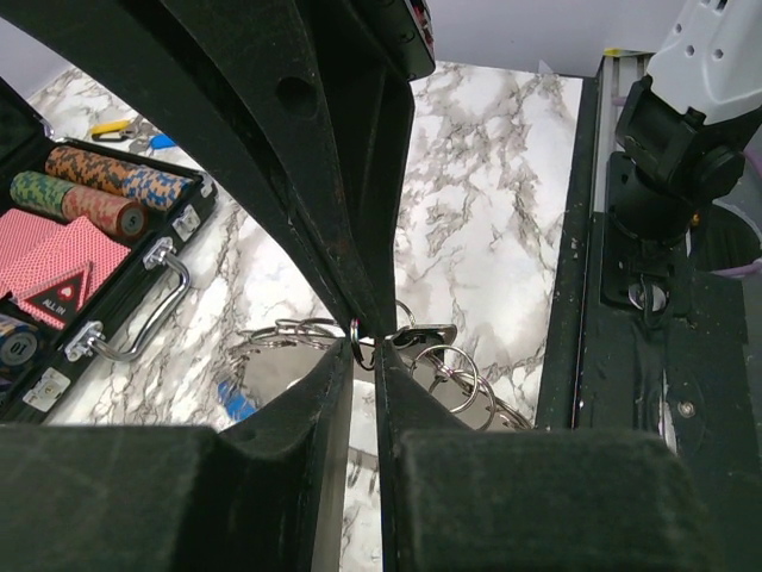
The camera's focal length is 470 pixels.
In a straight line, how far is the black case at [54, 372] from the fingertips? Roughly is fine.
The straight-line distance between the gripper tips and the black case is 32 cm.
